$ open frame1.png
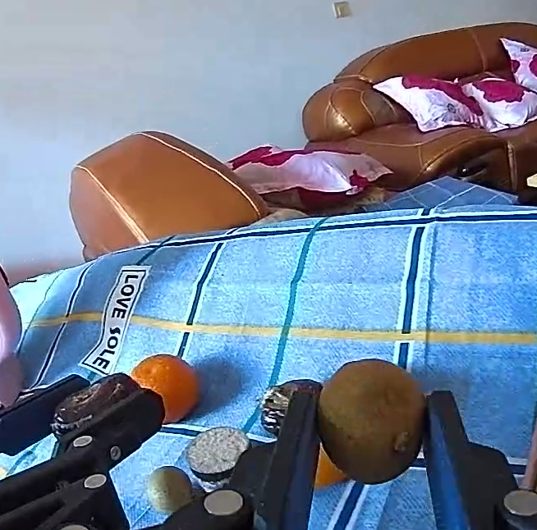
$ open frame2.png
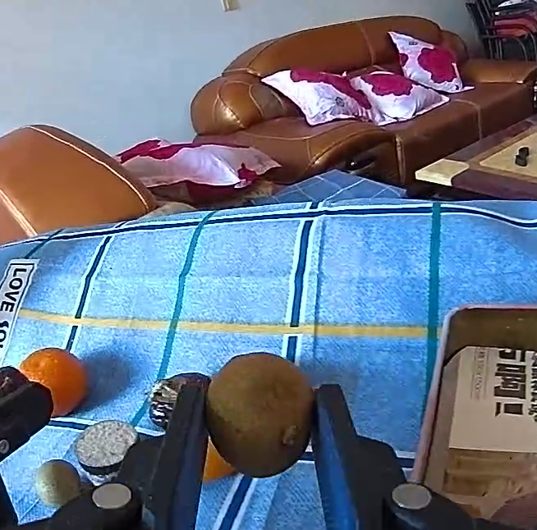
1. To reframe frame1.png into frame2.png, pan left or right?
right
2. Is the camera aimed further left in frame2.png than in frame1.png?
no
